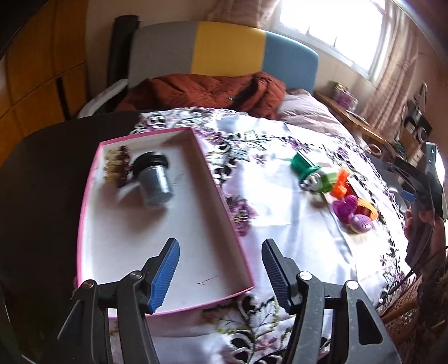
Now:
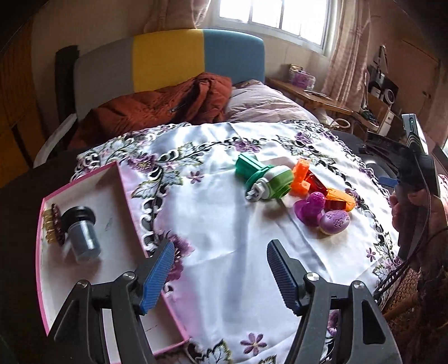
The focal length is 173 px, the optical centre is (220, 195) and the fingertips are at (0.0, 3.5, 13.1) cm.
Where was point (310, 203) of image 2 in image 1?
[346, 203]
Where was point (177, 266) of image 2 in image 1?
[246, 225]
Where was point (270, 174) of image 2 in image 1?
[321, 171]
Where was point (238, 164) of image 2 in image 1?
[295, 158]
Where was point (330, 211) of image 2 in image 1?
[359, 214]
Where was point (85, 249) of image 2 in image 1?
[160, 192]
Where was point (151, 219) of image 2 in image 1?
[220, 183]
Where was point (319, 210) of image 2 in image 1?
[350, 211]
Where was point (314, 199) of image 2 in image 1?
[350, 200]
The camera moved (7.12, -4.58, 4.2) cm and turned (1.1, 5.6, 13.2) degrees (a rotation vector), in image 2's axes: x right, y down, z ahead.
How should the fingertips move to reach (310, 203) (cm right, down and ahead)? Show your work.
In image 1: (346, 203)
Lens distortion: too large to triangulate
Depth by eye ~ 24.6 cm
Right of the camera ~ 14.3 cm
Down from the camera ~ 1.3 cm
Offset = (right, down, depth) - fingertips = (14.3, 1.3, 24.6) - (0.0, 3.5, 13.1) = (14.3, -2.2, 11.5) cm
Between the fingers? no
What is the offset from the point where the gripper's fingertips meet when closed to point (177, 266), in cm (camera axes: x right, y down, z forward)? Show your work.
In image 1: (246, 225)
Lens distortion: small
Without the rotation = (246, 225) rotated by (-1.1, -5.6, -13.2) degrees = (236, 223)
Parallax in x = 236 - 177 = 59 px
Pixels from centre = 236 - 220 = 16 px
Depth = (focal length * move right - pixels from centre * move ahead) / parallax = (173 * 7.12 - 16 * 4.2) / 59 = (1231.76 - 67.2) / 59 = 1164.56 / 59 = 19.7 cm
Right of the camera ~ -5.3 cm
Down from the camera ~ 8.9 cm
Offset = (right, down, depth) - fingertips = (-5.3, 8.9, 19.7) - (0.0, 3.5, 13.1) = (-5.3, 5.4, 6.6) cm
Between the fingers? no
